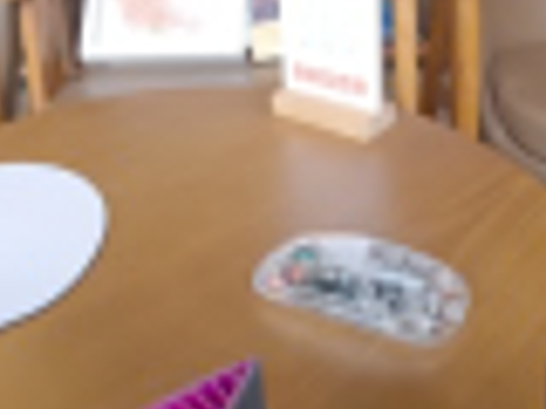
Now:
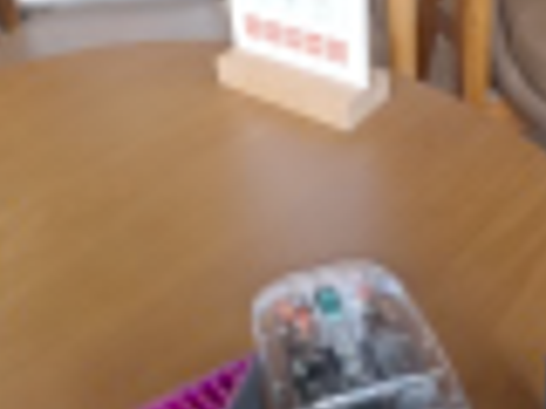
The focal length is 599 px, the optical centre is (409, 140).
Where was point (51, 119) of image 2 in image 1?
[144, 131]
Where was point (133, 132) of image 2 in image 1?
[211, 140]
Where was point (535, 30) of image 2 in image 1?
[515, 94]
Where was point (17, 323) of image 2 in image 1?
[135, 243]
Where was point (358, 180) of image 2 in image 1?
[372, 168]
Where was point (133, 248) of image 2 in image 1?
[219, 202]
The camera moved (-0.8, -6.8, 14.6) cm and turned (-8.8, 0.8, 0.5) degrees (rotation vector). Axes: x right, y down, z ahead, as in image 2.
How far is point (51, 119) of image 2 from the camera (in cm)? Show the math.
Match in image 1: (144, 131)
Lens distortion: too large to triangulate
Depth ≈ 34.3 cm
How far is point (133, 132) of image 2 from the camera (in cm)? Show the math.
Match in image 1: (211, 140)
Lens distortion: too large to triangulate
Depth ≈ 33.3 cm
